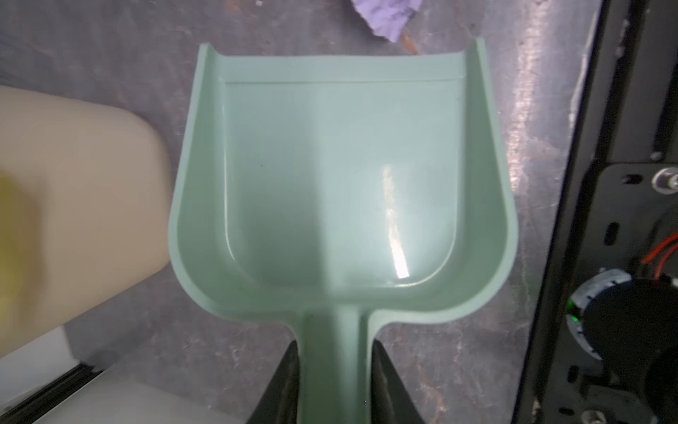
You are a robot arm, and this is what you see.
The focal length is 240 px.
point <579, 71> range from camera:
15.8 cm
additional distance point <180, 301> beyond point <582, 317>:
14.8 cm
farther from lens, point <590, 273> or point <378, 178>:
point <590, 273>
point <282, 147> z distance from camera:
12.8 cm
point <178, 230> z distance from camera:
9.9 cm
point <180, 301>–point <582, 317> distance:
43.2 cm
